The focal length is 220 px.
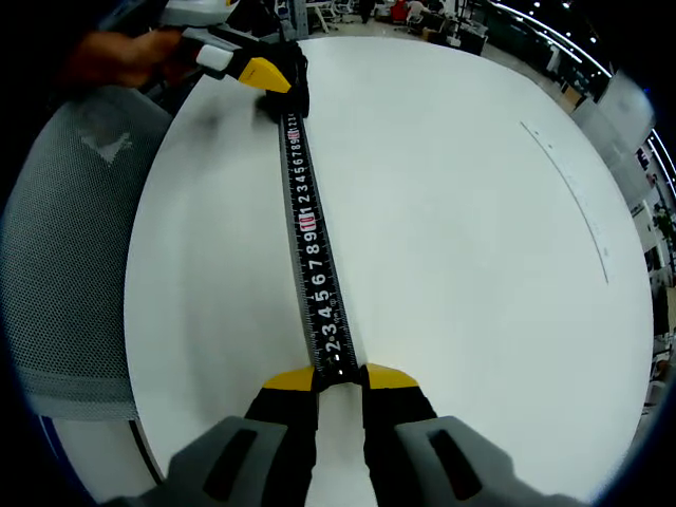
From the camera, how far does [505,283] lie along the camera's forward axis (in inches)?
5.70

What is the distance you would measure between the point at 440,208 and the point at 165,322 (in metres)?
0.245

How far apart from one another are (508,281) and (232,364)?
8.61 inches

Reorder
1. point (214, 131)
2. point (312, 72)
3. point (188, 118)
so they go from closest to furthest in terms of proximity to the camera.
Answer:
point (214, 131)
point (188, 118)
point (312, 72)

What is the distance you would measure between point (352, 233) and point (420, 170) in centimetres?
9.2

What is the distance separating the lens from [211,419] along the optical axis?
111 millimetres

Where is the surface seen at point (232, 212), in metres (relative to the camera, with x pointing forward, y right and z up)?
(0.166, -0.089, 0.040)

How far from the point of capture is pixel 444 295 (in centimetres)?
14.3

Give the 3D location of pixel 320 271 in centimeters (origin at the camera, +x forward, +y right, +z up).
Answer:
(13.5, -1.2, -0.7)

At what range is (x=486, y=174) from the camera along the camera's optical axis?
0.183 m

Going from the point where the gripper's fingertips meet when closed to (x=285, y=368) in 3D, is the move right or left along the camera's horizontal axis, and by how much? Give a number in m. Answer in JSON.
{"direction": "left", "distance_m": 0.039}

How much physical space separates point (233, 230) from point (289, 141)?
3.79 inches

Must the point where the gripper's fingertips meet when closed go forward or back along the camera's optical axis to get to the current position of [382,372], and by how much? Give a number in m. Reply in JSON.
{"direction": "back", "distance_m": 0.031}

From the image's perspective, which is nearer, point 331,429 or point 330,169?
point 331,429

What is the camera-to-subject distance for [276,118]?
0.208 metres

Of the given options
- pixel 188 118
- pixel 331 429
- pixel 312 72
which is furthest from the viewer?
pixel 312 72

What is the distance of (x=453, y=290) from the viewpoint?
144mm

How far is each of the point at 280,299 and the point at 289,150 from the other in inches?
5.01

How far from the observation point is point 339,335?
12.0cm

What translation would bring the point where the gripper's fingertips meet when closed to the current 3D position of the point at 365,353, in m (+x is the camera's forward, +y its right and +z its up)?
(0.006, 0.012, 0.004)

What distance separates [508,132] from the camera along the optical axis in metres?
0.219

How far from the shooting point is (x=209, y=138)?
20.5 cm

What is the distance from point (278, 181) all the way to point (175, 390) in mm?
195

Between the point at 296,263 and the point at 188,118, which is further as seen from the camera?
the point at 188,118

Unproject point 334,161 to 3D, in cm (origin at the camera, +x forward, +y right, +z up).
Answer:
(18.3, -0.6, 8.8)

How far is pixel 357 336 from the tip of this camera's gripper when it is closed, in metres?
0.018

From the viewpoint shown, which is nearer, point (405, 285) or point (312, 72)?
point (405, 285)
